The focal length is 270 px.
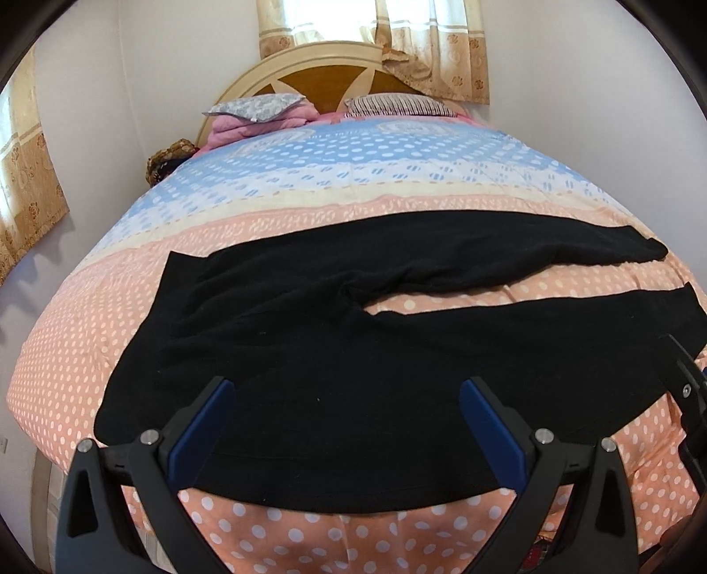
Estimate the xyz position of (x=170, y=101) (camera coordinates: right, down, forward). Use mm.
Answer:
(-1253, -1435, 1222)

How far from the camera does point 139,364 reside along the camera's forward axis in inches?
7.98

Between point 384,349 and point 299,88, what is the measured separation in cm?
179.8

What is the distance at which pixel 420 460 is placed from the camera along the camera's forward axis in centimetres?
14.1

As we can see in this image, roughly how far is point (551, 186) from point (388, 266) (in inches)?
20.48

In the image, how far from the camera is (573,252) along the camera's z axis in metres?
0.225

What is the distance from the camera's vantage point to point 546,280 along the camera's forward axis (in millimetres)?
216

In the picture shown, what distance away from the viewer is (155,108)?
122.2cm

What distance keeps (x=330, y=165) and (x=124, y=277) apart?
485mm

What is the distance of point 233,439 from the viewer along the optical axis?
160 mm

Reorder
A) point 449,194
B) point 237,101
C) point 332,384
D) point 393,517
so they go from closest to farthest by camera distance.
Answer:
1. point 393,517
2. point 332,384
3. point 449,194
4. point 237,101

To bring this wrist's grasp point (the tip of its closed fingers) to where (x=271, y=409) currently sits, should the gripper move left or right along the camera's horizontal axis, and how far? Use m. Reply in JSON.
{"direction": "left", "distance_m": 0.053}

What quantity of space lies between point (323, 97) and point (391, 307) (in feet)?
5.664

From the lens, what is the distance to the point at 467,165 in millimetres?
521

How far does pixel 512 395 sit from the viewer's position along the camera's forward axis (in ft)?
0.506

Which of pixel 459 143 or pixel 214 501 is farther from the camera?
pixel 459 143

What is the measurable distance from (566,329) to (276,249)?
32.3 cm

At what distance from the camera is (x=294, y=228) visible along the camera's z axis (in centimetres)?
37.4

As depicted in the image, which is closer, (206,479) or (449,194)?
(206,479)

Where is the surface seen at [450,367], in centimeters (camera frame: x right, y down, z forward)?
(7.5, 4.7, 18.1)

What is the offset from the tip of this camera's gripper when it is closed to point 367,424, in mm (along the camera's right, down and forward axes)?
(14, 45, 32)

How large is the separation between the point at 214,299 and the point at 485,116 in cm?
206.1

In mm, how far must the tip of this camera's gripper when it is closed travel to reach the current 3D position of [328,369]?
69

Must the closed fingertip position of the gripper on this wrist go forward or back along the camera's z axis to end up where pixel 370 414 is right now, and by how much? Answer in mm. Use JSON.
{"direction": "forward", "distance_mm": 37}

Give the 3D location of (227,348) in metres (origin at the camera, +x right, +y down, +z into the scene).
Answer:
(-0.101, 0.039, 0.215)

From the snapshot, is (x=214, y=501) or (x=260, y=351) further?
(x=260, y=351)

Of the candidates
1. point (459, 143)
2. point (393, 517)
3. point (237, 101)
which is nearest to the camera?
point (393, 517)
